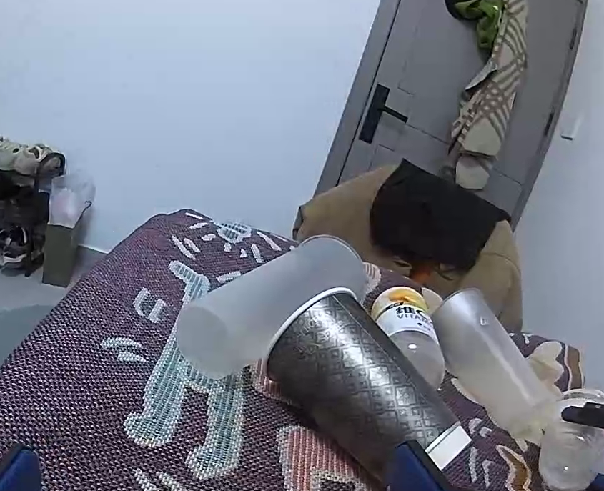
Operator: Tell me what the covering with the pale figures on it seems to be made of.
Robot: Woven fabric
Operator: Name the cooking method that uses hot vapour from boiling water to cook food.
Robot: Steaming
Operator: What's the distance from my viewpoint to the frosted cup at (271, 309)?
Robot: Maybe 12.2 inches.
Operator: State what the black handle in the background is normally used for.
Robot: Opening and closing the door
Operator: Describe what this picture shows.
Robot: Several cups and bottles lie on a purple patterned cloth in a room with white walls, a grey door with clothes hanging on it, and shoes on a rack to the left.
